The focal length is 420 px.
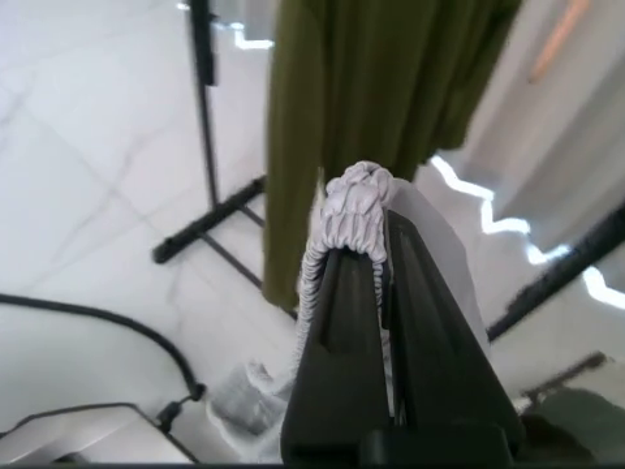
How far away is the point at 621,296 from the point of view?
119.3 centimetres

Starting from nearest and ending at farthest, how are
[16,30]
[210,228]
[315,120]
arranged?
[315,120], [210,228], [16,30]

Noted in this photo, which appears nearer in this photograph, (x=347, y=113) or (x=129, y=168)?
(x=347, y=113)

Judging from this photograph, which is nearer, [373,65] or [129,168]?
[373,65]

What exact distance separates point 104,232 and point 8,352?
353 mm

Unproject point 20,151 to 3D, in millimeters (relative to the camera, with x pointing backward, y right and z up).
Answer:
(-1278, -860, 244)

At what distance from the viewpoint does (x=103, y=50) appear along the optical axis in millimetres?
1579

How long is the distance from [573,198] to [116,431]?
1.208 meters

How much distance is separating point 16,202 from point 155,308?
1.682 feet

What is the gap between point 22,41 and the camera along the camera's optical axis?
155.0 centimetres

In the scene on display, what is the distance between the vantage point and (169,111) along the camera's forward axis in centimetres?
144.6

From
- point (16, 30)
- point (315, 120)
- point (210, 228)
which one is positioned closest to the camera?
point (315, 120)

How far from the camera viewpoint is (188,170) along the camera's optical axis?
131.6 centimetres

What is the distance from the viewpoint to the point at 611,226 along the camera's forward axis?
457 mm

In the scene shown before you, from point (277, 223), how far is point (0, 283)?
33.15 inches

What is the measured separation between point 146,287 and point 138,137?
54.2cm

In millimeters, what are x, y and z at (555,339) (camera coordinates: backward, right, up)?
(-1116, 669, -288)

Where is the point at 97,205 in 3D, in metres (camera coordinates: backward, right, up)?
(-1.203, -0.599, 0.083)

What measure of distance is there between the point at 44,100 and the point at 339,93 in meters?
1.301

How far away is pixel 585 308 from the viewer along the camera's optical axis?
1182 millimetres

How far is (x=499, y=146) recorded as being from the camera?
1.232 metres

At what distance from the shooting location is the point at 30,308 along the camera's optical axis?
1.011 meters
